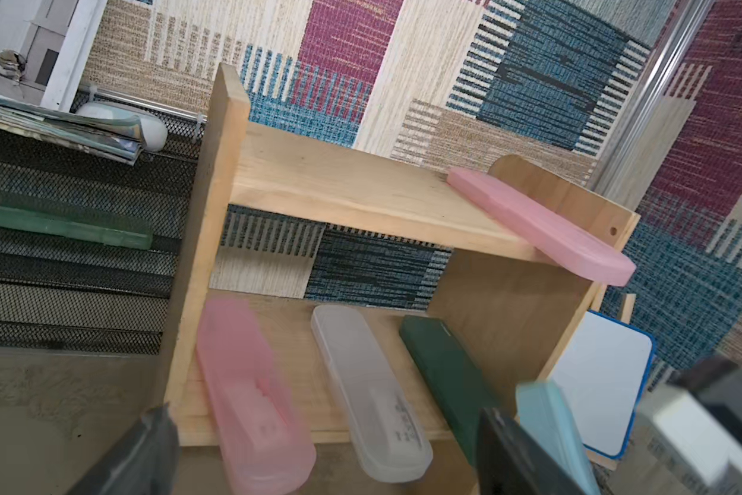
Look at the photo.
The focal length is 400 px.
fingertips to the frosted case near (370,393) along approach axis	8.9 in
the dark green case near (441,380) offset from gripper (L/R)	Right 5.1 in
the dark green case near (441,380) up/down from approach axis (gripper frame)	Down 11.7 in
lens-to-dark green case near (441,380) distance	18.4 in
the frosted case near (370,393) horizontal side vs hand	Right
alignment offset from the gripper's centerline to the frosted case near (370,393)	Right 1.6 in, down 10.5 in
